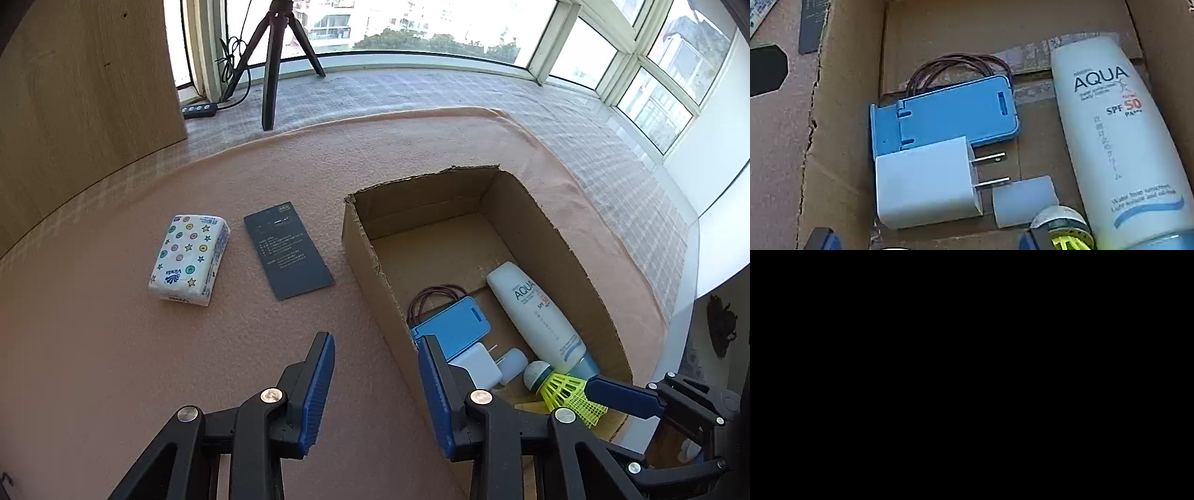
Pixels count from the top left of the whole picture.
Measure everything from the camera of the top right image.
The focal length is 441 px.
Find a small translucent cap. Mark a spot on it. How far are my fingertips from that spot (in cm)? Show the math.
Where the fingertips would meet: pixel (931, 246), depth ≈ 12.9 cm
Small translucent cap: pixel (1022, 201), depth ≈ 19.7 cm
Ahead = object depth - fingertip depth = 19.7 - 12.9 = 6.8 cm
Right of the fingertips ≈ 4.3 cm
Down from the fingertips ≈ -0.1 cm
Straight-line distance = √(ahead² + right² + down²) = √(6.8² + 4.3² + (-0.1)²) = 8.0 cm
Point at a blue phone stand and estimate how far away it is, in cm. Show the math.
Location: (944, 120)
Edge pixels: (871, 132), (1015, 105)
Size in the image = √((1015 - 871)² + (132 - 105)²) = 147 px
Physical size ≈ 8.0 cm
Depth = focal length · physical size / size in the image = 441 · 8.0 / 147 = 24.0 cm
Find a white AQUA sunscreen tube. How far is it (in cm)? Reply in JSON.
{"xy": [1122, 158], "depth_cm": 17.3}
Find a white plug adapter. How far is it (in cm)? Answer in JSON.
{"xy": [930, 184], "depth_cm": 20.1}
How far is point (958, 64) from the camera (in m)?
0.254
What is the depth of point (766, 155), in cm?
27.7
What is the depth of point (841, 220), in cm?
19.8
